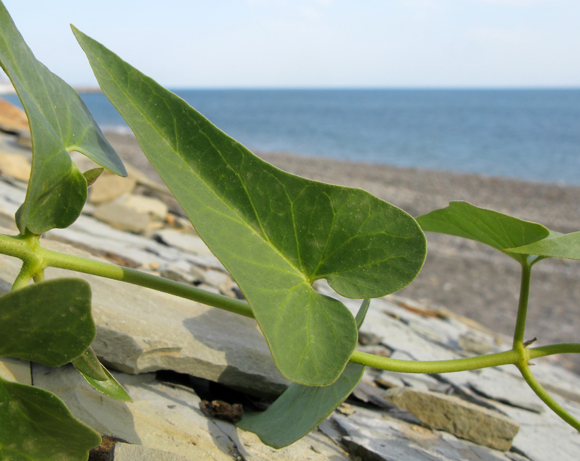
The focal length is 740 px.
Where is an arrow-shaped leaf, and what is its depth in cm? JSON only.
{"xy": [271, 224], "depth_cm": 18.1}
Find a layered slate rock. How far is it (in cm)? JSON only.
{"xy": [456, 416], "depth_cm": 28.4}
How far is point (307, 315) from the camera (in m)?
0.177
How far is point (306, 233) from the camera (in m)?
0.182
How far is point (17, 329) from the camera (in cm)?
16.4
